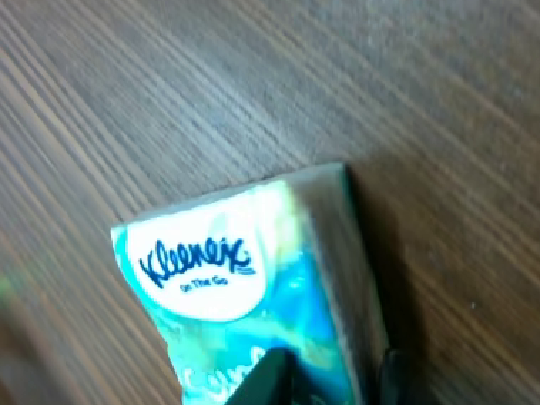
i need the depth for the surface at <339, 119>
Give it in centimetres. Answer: Somewhere near 9.5 cm.
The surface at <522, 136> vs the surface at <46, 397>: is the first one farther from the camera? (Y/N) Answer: N
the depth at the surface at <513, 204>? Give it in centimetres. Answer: Somewhere near 7.7 cm.
